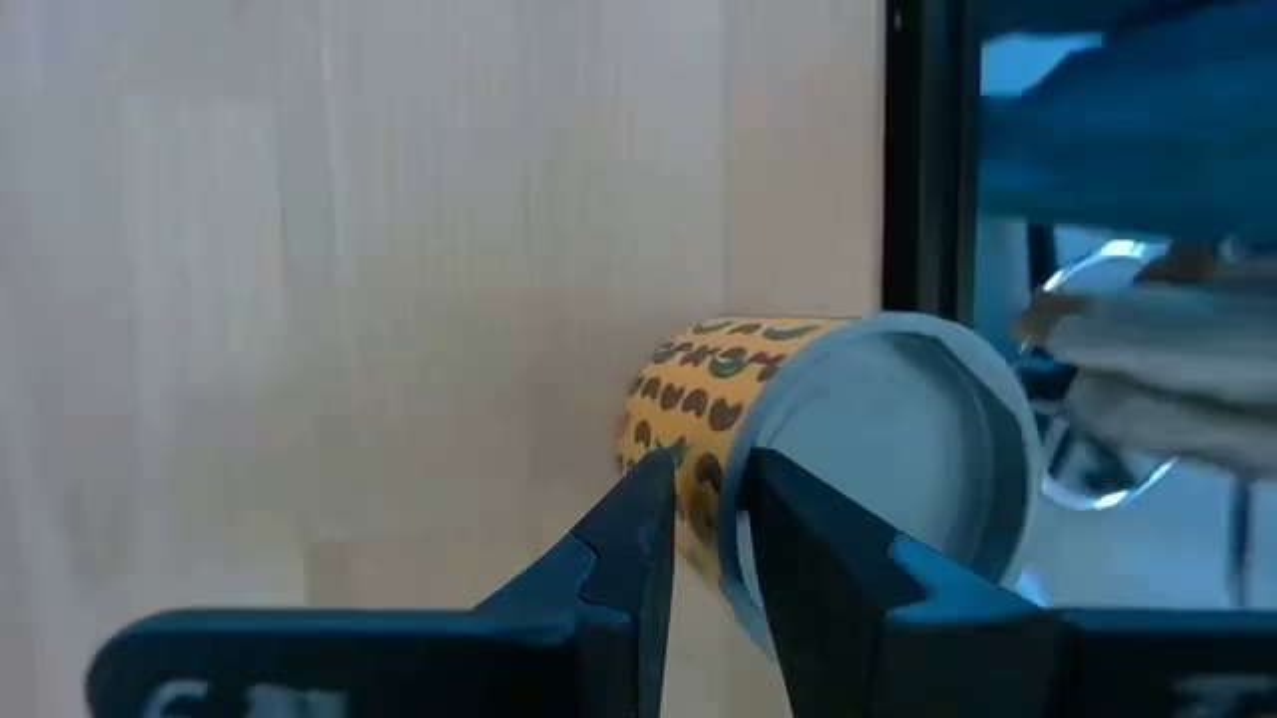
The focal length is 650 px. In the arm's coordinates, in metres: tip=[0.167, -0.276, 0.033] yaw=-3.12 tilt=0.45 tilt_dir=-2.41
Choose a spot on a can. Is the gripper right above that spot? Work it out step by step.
Can: at (880, 397)
Spot straight below the gripper: (704, 478)
Error right in the image ≈ 0.035 m
Error up in the image ≈ 0.012 m
Image right, in the arm's axes = (cos(yaw), sin(yaw)) = (cos(-3.12), sin(-3.12)) = (-1.000, -0.022)
Image up, in the arm's axes = (-sin(yaw), cos(yaw)) = (0.022, -1.000)
Move = error right × image right + error up × image up = 0.035 × (-1.000, -0.022) + 0.012 × (0.022, -1.000) = (-0.035, -0.013) m
New position = tip + move = (0.167, -0.276) + (-0.035, -0.013) = (0.132, -0.289) m
Length of the move = √((-0.035)² + (-0.013)²) = 0.037 m
Lined up (within 0.02 m)? 0.037 ≥ 0.02, so no
